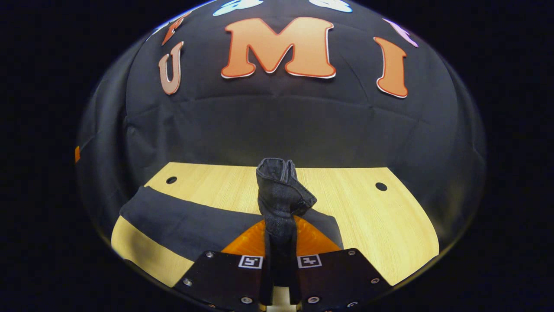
How far away does the surface at (350, 73) sit from the point where this was shot? (in cm) Round it. Don't use digits.
thirty-one centimetres
How far away does the jeans at (281, 195) sit from the point where this was shot? (in cm) Round it. Don't use digits.
thirteen centimetres
How far away does the surface at (333, 160) sit from the point where this was shot? (in cm) Round it. Don't use digits.
fifty-three centimetres
How far away does the surface at (169, 205) sit from the point where this was shot? (in cm) Round it. Don't use digits.
thirty-three centimetres
How far away does the surface at (297, 218) sit from the point where this was shot? (in cm) Round it. Don't use digits.
thirteen centimetres
How far away does the surface at (370, 164) sit from the point where this was shot? (in cm) Round it. Don't use digits.
fifty-three centimetres
I'd like to know the distance between the jeans at (281, 195) and the surface at (184, 232). (in cm) Round it. Don't use digits.
thirty-two centimetres
